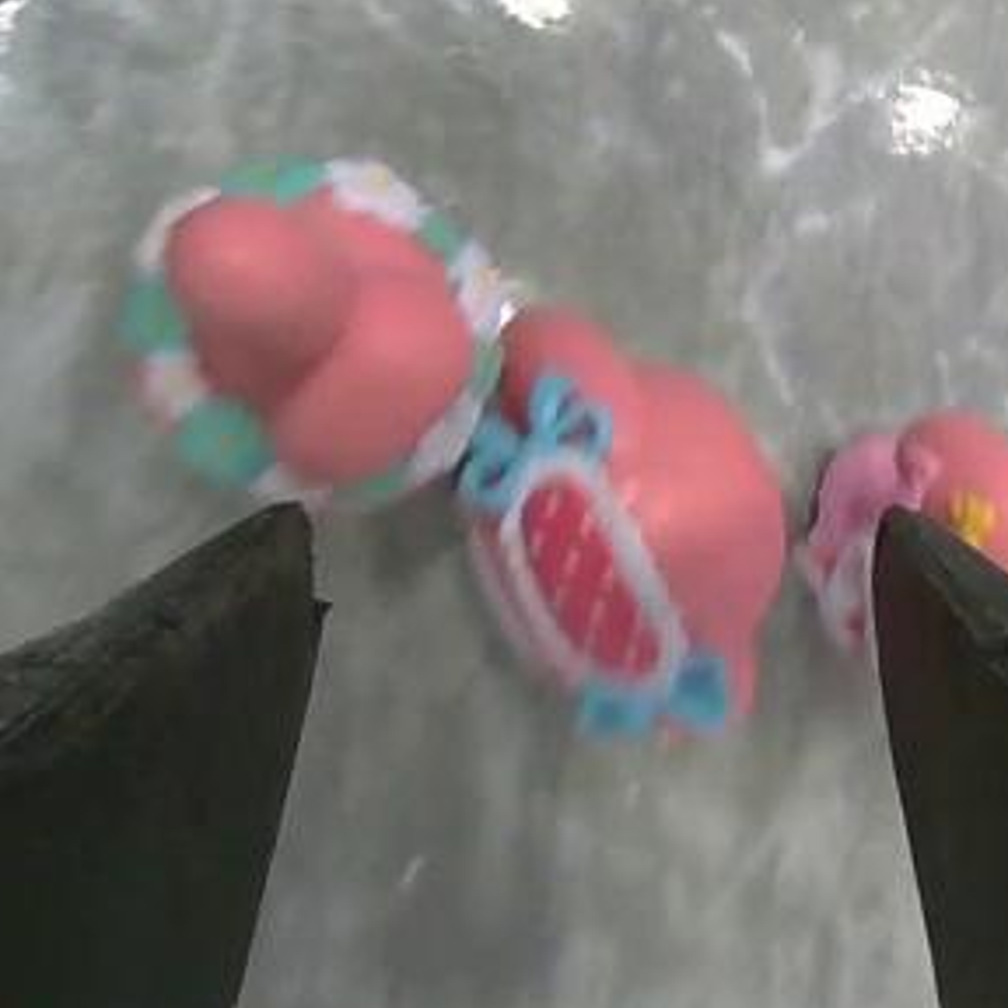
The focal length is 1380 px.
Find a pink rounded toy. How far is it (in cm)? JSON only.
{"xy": [617, 484], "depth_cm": 16.1}
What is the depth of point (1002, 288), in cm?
23.9
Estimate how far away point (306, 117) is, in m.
0.203
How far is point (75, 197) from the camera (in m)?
0.193
